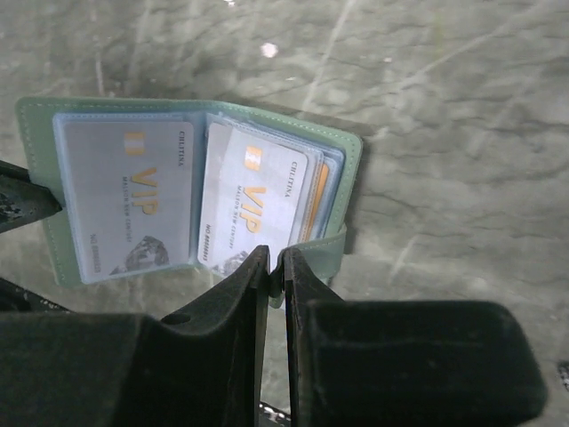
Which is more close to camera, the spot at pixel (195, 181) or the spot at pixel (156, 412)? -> the spot at pixel (156, 412)
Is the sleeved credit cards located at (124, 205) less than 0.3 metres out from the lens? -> yes
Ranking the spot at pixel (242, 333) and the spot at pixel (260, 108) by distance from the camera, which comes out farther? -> the spot at pixel (260, 108)
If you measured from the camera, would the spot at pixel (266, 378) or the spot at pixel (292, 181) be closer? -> the spot at pixel (292, 181)
